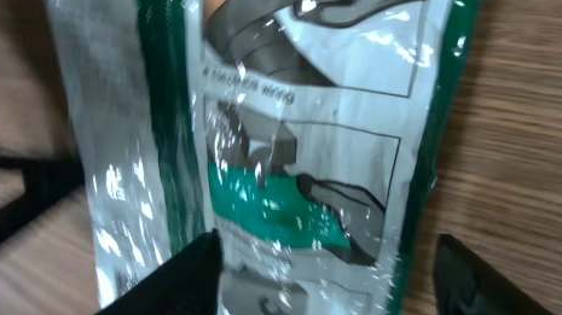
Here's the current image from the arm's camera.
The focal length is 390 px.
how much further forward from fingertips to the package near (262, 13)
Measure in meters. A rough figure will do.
0.02
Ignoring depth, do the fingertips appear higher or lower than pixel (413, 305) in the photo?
higher
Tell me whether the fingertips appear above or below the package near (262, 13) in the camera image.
below
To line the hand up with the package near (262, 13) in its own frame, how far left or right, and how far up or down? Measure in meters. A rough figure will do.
left by 0.02 / up by 0.05
